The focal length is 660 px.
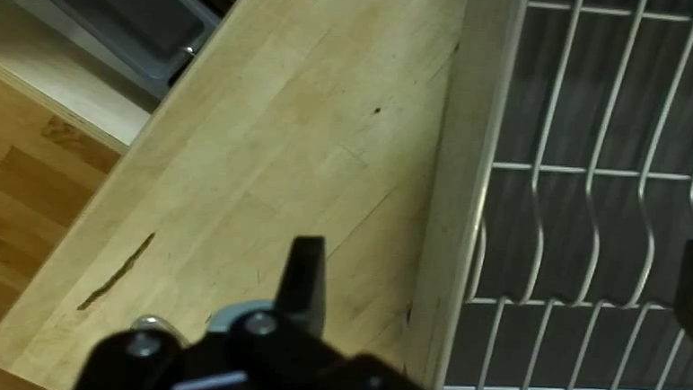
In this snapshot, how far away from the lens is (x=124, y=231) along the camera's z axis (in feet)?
1.370

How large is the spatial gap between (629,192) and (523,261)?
0.071 m

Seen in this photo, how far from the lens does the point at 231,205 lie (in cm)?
41.1

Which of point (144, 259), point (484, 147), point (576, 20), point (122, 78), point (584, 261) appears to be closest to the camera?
point (484, 147)

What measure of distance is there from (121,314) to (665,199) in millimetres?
352

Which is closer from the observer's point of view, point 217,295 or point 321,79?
point 321,79

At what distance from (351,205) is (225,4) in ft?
0.663

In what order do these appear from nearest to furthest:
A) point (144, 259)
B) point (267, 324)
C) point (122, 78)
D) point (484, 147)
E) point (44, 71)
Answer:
1. point (267, 324)
2. point (484, 147)
3. point (144, 259)
4. point (44, 71)
5. point (122, 78)

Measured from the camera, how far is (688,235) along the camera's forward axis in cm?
38.0

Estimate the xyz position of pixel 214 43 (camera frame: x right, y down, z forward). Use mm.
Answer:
(-72, -82, 360)

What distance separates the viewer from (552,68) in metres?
0.329

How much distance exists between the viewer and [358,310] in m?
0.456

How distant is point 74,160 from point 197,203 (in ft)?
3.734

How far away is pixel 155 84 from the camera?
533 millimetres

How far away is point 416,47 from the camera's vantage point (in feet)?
1.194

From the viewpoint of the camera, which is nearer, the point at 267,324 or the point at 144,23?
the point at 267,324

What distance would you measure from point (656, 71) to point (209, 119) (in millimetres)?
244

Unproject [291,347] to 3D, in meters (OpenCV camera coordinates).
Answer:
(-0.009, 0.025, 0.109)

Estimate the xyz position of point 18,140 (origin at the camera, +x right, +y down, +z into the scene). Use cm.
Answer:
(-68.5, -11.4, 140.8)

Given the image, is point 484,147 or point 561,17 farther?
point 561,17

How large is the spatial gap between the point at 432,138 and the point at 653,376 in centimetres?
22.0

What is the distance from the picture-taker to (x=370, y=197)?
412mm

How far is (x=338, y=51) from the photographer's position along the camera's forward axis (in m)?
0.364
